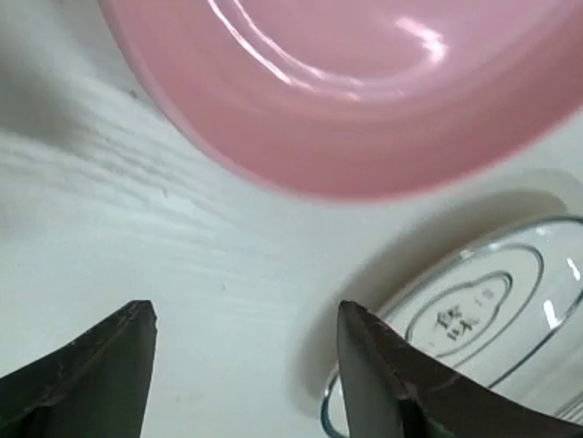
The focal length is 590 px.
(1) how about the spot at pixel 372,62, is it farther than 10 inches from the camera
Solution: no
(2) What distance separates the spot at pixel 288,300 from the spot at pixel 168,129?
Solution: 4.2 inches
(3) The spot at pixel 203,365 is how far from the camera?
Solution: 9.8 inches
(4) How far does the spot at pixel 372,62 sit from the spot at pixel 203,365?
Solution: 5.6 inches
(5) I'm trying to figure out if the spot at pixel 288,300 or the spot at pixel 5,201 is closer to the camera. Which?
Solution: the spot at pixel 5,201
(6) I need to know if the spot at pixel 168,129 is closer than 13 inches to the camera.
Solution: yes
(7) Find the depth of the spot at pixel 477,213.
Solution: 10.7 inches
